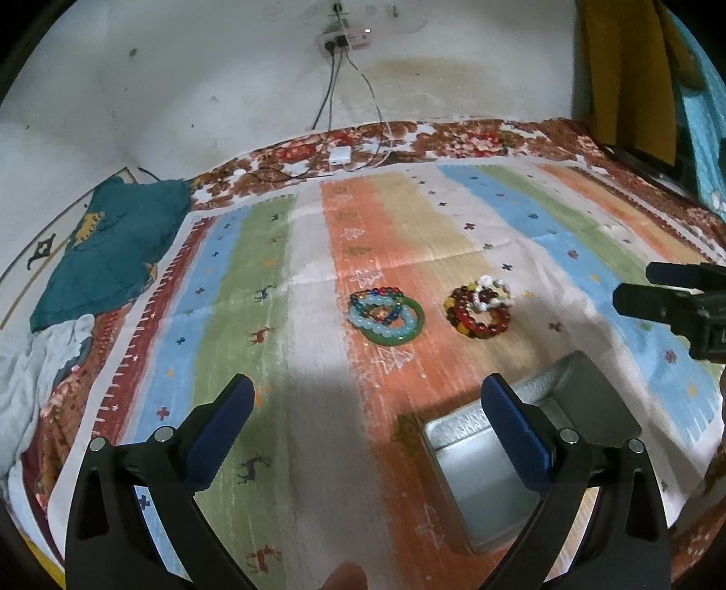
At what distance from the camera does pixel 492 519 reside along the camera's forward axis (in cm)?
14.3

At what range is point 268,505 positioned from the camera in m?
0.165

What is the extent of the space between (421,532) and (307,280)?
1.086ft

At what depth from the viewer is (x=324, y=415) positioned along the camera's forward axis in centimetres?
23.1

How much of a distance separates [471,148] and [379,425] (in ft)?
2.925

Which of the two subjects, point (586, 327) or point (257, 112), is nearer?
point (586, 327)

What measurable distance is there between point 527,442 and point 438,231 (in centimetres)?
41.4

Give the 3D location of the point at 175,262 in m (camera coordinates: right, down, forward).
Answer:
(-0.420, -0.083, 0.501)

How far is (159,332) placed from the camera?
341 mm

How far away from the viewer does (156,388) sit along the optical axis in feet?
0.864

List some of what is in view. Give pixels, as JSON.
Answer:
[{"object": "teal cushion", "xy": [108, 250]}]

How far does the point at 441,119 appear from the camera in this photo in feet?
2.977

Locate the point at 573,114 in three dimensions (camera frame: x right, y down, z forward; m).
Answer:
(1.033, -0.932, 0.872)

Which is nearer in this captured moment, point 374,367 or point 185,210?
point 374,367

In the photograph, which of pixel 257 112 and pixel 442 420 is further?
pixel 257 112

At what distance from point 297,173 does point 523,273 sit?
27.48 inches

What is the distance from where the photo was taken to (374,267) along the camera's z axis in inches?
15.28

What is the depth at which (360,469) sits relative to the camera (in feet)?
0.628
